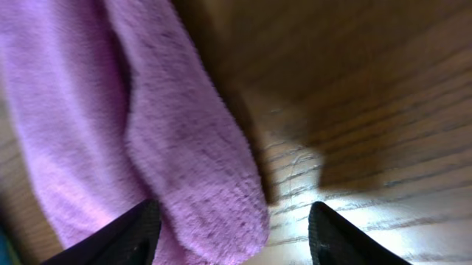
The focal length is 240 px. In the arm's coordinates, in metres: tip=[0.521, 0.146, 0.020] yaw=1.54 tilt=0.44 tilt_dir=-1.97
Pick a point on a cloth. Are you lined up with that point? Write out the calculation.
Cloth: at (130, 133)
Spot straight below the gripper: (243, 205)
Gap right in the picture ≈ -0.049 m
Gap up in the picture ≈ 0.030 m
Picture right, in the arm's axes = (cos(yaw), sin(yaw)) = (cos(1.54), sin(1.54)) = (0.031, 1.000)
Picture up, in the arm's axes = (-sin(yaw), cos(yaw)) = (-1.000, 0.031)
Move = gap right * picture right + gap up * picture up = -0.049 * (0.031, 1.000) + 0.030 * (-1.000, 0.031) = (-0.032, -0.048) m
Goal = tip + move = (0.521, 0.146) + (-0.032, -0.048) = (0.489, 0.098) m
Length of the move = sqrt((-0.032)^2 + (-0.048)^2) = 0.058 m
Lined up (within 0.02 m)? 0.058 >= 0.02, so no
